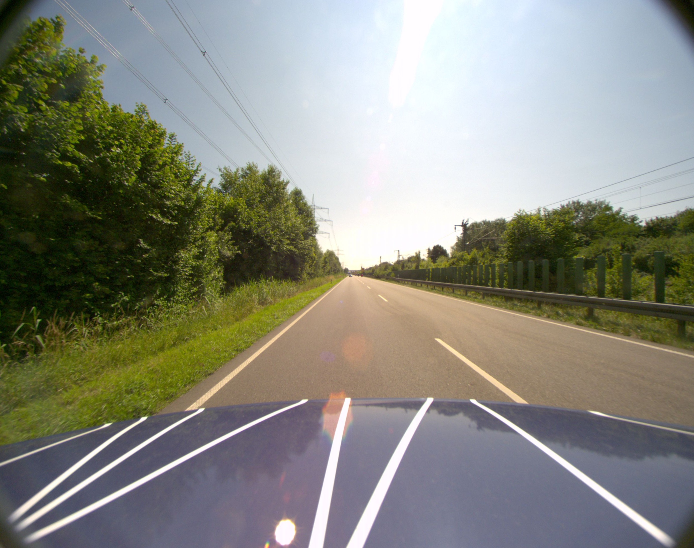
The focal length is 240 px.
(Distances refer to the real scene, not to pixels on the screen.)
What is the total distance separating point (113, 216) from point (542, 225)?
18.3 meters

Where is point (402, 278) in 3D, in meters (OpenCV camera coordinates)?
(7.81, 0.30, 34.98)

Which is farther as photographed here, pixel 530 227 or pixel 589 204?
pixel 589 204

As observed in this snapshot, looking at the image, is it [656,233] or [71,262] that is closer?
[71,262]

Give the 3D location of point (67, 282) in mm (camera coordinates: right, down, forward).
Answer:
(-6599, 126, 5734)

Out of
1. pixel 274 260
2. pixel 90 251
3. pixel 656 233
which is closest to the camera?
pixel 90 251

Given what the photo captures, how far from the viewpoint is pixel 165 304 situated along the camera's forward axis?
8672 mm

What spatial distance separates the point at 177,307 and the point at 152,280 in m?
1.50

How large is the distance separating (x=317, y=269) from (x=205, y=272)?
101ft

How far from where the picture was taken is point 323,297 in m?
17.2

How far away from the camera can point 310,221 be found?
2907cm

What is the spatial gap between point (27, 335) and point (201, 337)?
312 centimetres

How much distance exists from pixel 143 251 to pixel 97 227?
1117mm

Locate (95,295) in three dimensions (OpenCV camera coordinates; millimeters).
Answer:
(-6479, 482, 6249)

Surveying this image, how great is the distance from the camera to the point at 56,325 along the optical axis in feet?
17.8

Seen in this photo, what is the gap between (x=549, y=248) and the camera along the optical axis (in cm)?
1276

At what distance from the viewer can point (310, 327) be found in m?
7.85

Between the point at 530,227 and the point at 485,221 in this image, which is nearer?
the point at 530,227

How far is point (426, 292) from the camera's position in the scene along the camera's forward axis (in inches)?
806

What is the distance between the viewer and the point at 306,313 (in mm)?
10591

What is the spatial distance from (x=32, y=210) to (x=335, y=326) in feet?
24.2

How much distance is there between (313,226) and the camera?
27.9 meters

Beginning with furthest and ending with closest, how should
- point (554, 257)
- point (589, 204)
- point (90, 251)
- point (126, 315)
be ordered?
point (589, 204) → point (554, 257) → point (126, 315) → point (90, 251)
